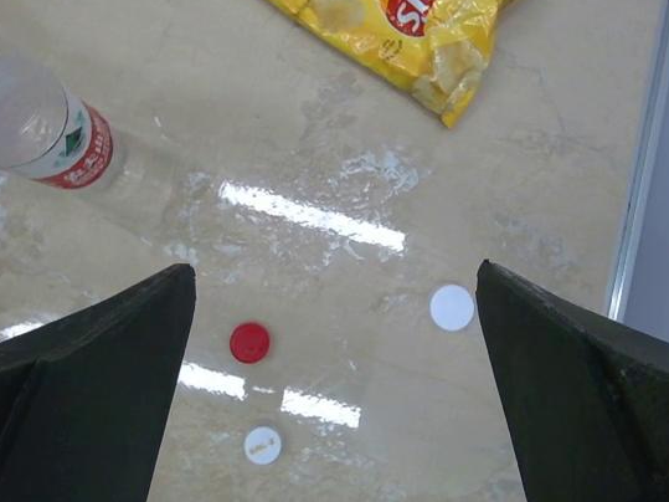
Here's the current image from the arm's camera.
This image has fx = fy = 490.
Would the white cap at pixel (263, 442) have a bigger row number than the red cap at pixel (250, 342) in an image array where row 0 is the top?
yes

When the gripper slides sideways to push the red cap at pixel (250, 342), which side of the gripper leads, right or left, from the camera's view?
left

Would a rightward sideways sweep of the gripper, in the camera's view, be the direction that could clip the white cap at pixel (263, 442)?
no

